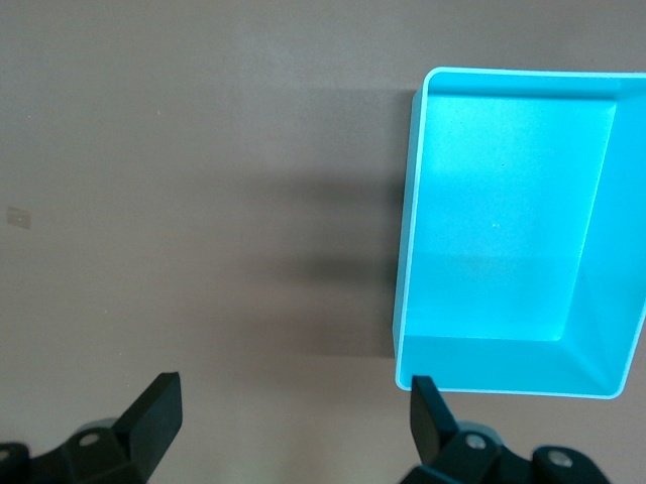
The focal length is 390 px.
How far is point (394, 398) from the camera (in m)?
0.542
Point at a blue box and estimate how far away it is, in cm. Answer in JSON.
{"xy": [521, 296], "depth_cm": 49.2}
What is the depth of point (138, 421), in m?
0.116
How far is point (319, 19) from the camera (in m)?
0.410
